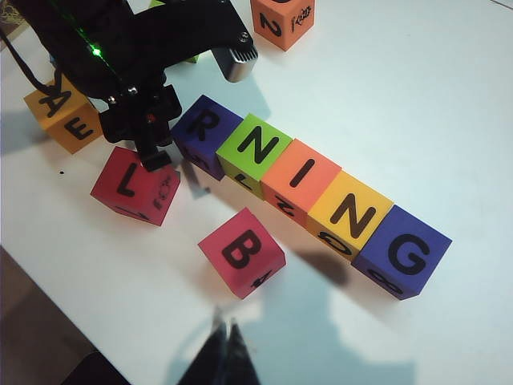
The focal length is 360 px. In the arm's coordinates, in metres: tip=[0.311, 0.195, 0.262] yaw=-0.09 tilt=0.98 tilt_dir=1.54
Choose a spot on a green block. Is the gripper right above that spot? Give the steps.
Green block: at (255, 144)
Where the gripper would land: (273, 350)
Gap right in the picture ≈ -0.015 m
Gap up in the picture ≈ 0.165 m
Picture right, in the arm's axes = (cos(yaw), sin(yaw)) = (cos(-0.09), sin(-0.09)) = (0.996, -0.090)
Picture up, in the arm's axes = (-sin(yaw), cos(yaw)) = (0.090, 0.996)
Move = gap right × picture right + gap up × picture up = -0.015 × (0.996, -0.090) + 0.165 × (0.090, 0.996) = (0.000, 0.166) m
Goal = tip + move = (0.311, 0.195) + (0.000, 0.166) = (0.311, 0.361) m
Distance to move = √(0.000² + 0.166²) = 0.166 m
Lined up (within 0.02 m)? 0.166 ≥ 0.02, so no
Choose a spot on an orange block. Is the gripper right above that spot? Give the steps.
Orange block: at (298, 178)
Where the gripper would land: (273, 350)
Gap right in the picture ≈ 0.023 m
Gap up in the picture ≈ 0.133 m
Picture right, in the arm's axes = (cos(yaw), sin(yaw)) = (cos(-0.09), sin(-0.09)) = (0.996, -0.090)
Picture up, in the arm's axes = (-sin(yaw), cos(yaw)) = (0.090, 0.996)
Move = gap right × picture right + gap up × picture up = 0.023 × (0.996, -0.090) + 0.133 × (0.090, 0.996) = (0.035, 0.130) m
Goal = tip + move = (0.311, 0.195) + (0.035, 0.130) = (0.346, 0.325) m
Distance to move = √(0.035² + 0.130²) = 0.135 m
Lined up (within 0.02 m)? 0.135 ≥ 0.02, so no
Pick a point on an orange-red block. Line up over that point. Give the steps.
Orange-red block: at (138, 192)
Where the gripper would land: (273, 350)
Gap right in the picture ≈ -0.116 m
Gap up in the picture ≈ 0.121 m
Picture right, in the arm's axes = (cos(yaw), sin(yaw)) = (cos(-0.09), sin(-0.09)) = (0.996, -0.090)
Picture up, in the arm's axes = (-sin(yaw), cos(yaw)) = (0.090, 0.996)
Move = gap right × picture right + gap up × picture up = -0.116 × (0.996, -0.090) + 0.121 × (0.090, 0.996) = (-0.105, 0.131) m
Goal = tip + move = (0.311, 0.195) + (-0.105, 0.131) = (0.206, 0.326) m
Distance to move = √((-0.105)² + 0.131²) = 0.168 m
Lined up to begin with (within 0.02 m)? 0.168 ≥ 0.02, so no
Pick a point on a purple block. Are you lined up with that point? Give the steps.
Purple block: at (405, 249)
Where the gripper would land: (273, 350)
Gap right in the picture ≈ 0.103 m
Gap up in the picture ≈ 0.073 m
Picture right, in the arm's axes = (cos(yaw), sin(yaw)) = (cos(-0.09), sin(-0.09)) = (0.996, -0.090)
Picture up, in the arm's axes = (-sin(yaw), cos(yaw)) = (0.090, 0.996)
Move = gap right × picture right + gap up × picture up = 0.103 × (0.996, -0.090) + 0.073 × (0.090, 0.996) = (0.109, 0.063) m
Goal = tip + move = (0.311, 0.195) + (0.109, 0.063) = (0.420, 0.258) m
Distance to move = √(0.109² + 0.063²) = 0.126 m
Lined up (within 0.02 m)? 0.126 ≥ 0.02, so no
